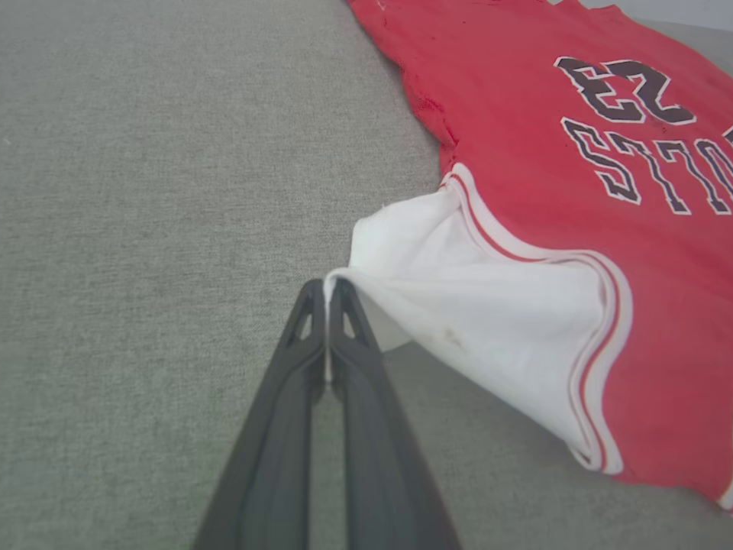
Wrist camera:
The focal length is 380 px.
Point (104, 246) appears at a camera distance of 16 cm.
The z-distance from the camera to point (695, 368) is 16 cm.
Of the two, point (188, 403) and point (198, 88), the farther is point (198, 88).
